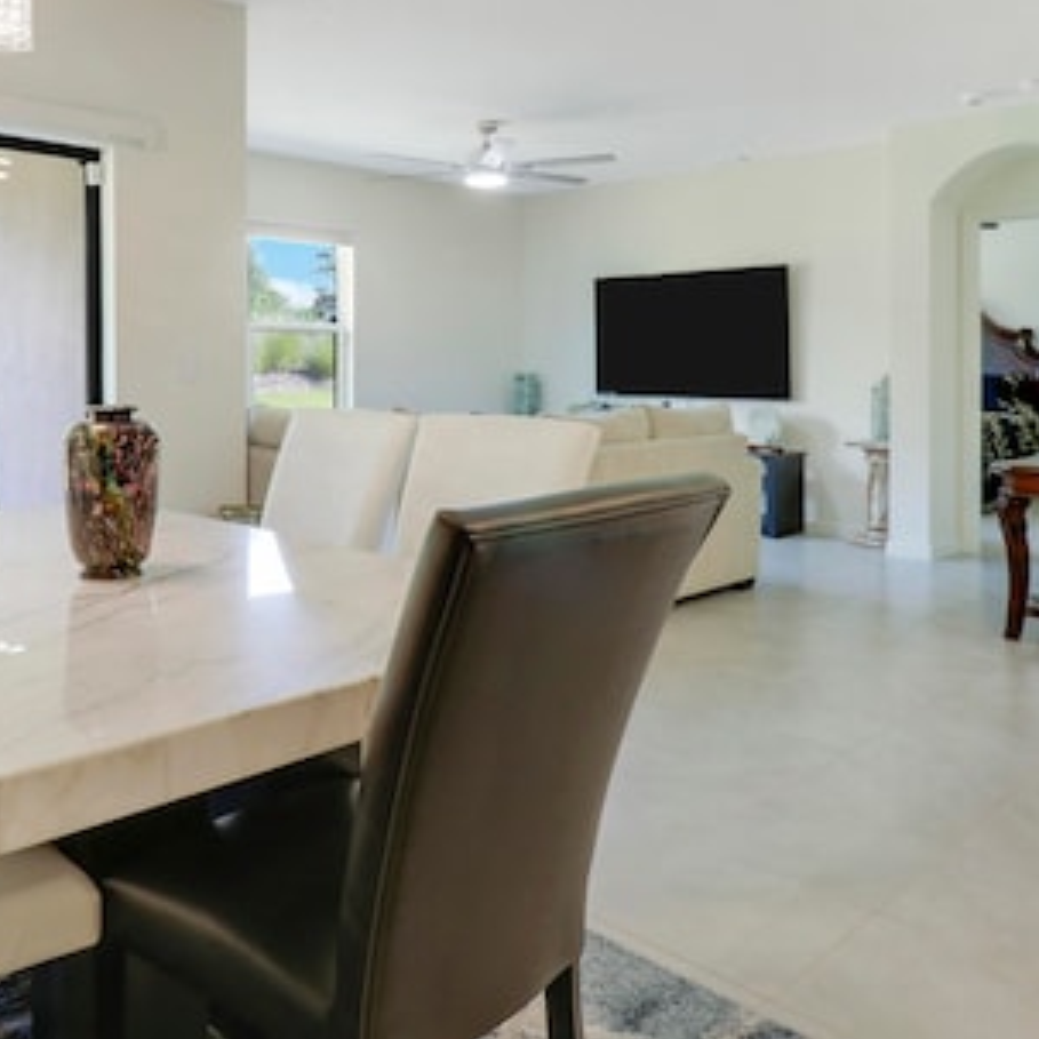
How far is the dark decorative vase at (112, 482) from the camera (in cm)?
173.0
